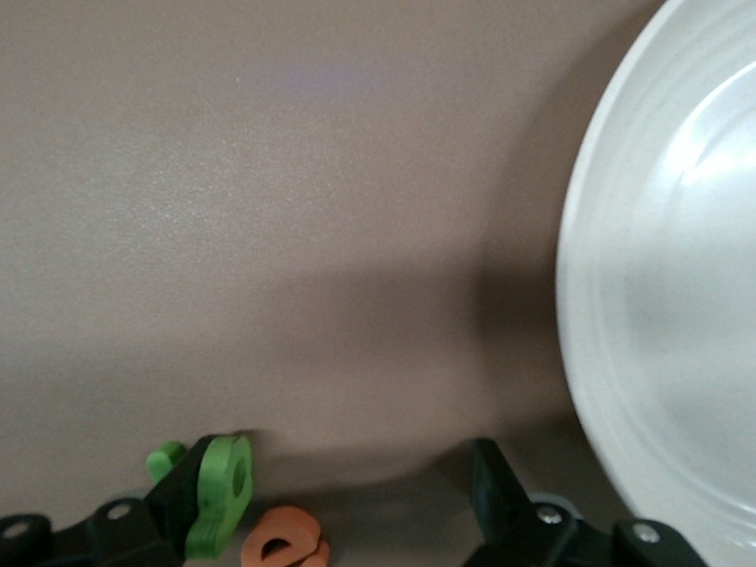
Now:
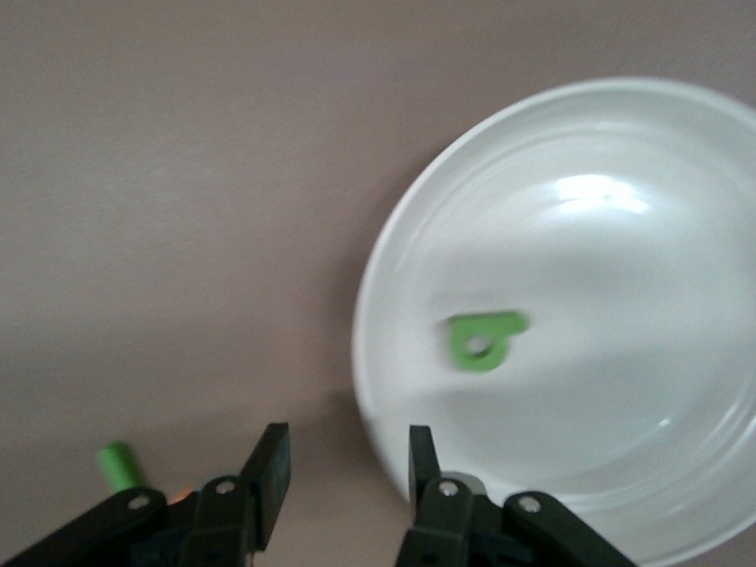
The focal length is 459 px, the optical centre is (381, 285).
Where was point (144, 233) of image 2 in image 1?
[221, 137]
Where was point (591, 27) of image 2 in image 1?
out of view
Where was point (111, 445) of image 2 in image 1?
[163, 447]
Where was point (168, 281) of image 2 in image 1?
[253, 206]
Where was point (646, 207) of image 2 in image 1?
out of view
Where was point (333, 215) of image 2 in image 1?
[491, 106]
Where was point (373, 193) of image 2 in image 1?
[549, 73]
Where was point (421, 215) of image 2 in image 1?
[639, 88]
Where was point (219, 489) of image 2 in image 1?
on the gripper
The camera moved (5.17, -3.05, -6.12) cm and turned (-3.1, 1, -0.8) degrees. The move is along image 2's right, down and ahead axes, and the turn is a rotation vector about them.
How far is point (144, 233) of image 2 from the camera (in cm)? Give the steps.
Same point in image 1: (221, 137)
Lens distortion: small
With the camera's turn undone = (221, 137) rotated by (3.1, -1, 0.8) degrees = (211, 106)
Shift in y = 106 - 233 = -127 px
Pixels from centre = 106 - 285 = -179 px
Depth = (focal length * move down - pixels from centre * move ahead) / shift = (459 * (-3.05) - (-179) * (-6.12)) / (-127) = (-1399.95 - 1095.48) / (-127) = -2495.43 / (-127) = 19.6 cm
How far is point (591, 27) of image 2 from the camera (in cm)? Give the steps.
Same point in image 1: out of view, so can't triangulate
Depth ≈ 18.5 cm
